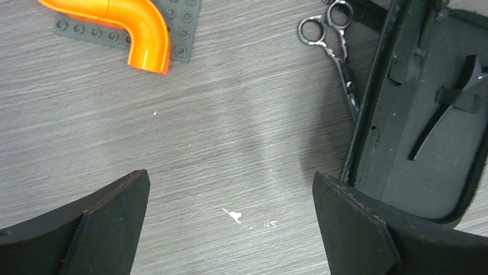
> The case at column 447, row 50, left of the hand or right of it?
Right!
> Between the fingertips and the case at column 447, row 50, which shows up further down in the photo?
The fingertips are further down in the photo.
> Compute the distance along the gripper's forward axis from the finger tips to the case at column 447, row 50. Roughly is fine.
About 18 cm, forward only.
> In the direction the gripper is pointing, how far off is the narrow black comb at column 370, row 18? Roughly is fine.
Looks like 20 cm.
